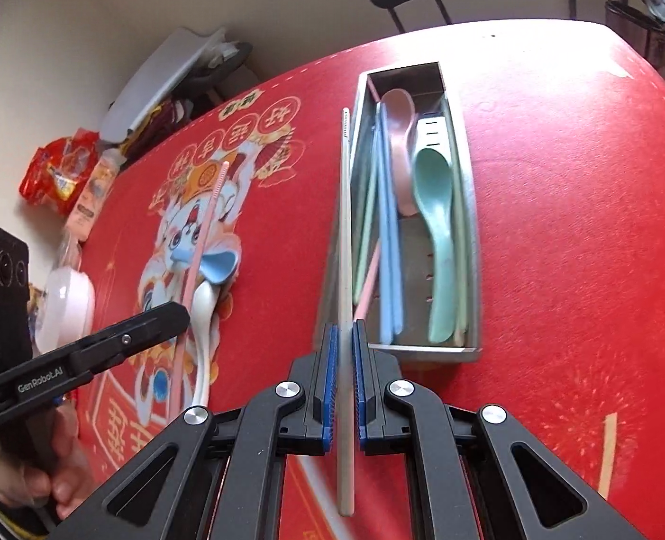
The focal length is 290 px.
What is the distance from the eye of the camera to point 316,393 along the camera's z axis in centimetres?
7.9

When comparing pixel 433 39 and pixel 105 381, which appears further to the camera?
pixel 105 381

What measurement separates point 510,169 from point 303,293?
8.07 inches

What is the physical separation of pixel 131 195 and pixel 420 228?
0.635m

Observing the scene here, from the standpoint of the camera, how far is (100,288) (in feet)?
1.492

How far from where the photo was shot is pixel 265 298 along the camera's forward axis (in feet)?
0.847

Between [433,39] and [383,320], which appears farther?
[433,39]

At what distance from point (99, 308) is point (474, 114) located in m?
0.662

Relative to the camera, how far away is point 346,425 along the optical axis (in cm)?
11.6

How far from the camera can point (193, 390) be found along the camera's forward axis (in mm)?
256

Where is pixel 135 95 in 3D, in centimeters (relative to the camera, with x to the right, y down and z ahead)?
(-71.9, -62.0, 74.0)

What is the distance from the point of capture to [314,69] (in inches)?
15.67

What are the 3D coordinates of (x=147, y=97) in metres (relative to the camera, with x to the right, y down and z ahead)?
(-0.659, -0.598, 0.743)

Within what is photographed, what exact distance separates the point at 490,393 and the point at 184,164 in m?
0.544

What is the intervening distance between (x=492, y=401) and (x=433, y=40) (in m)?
0.453

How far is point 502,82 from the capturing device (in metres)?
0.236

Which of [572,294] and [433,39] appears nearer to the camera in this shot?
[572,294]

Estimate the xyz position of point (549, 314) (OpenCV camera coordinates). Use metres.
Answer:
(0.142, 0.031, 0.153)

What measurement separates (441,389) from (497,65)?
35.8cm

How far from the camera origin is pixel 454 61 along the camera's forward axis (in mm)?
277

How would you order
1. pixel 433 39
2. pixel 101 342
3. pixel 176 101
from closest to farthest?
pixel 101 342 < pixel 433 39 < pixel 176 101

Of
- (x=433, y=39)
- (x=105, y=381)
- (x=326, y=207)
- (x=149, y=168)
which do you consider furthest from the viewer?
(x=149, y=168)

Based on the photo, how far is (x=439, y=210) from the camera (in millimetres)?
203
